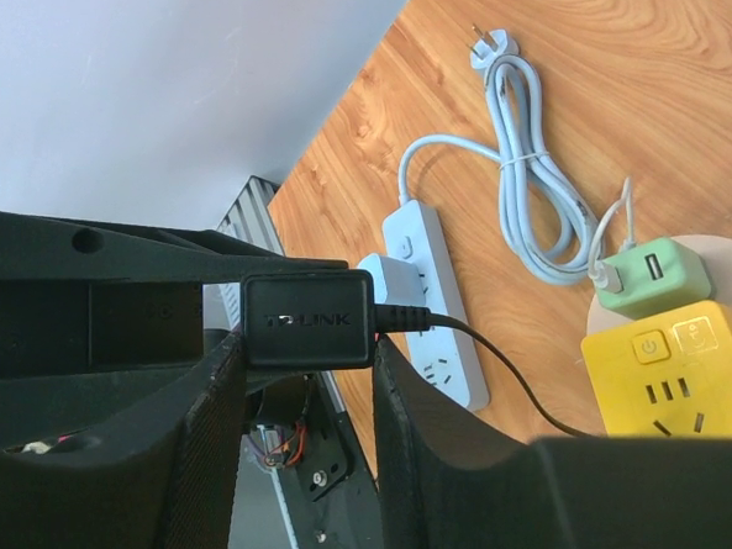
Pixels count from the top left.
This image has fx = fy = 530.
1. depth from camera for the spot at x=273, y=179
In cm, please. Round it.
72 cm.
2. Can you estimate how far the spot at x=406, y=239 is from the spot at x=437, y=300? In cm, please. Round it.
6 cm.
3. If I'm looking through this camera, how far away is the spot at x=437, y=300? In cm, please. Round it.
40 cm.
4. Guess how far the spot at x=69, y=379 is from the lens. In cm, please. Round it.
15 cm.
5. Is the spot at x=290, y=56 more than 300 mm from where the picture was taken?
Yes.
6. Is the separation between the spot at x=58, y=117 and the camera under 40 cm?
No.
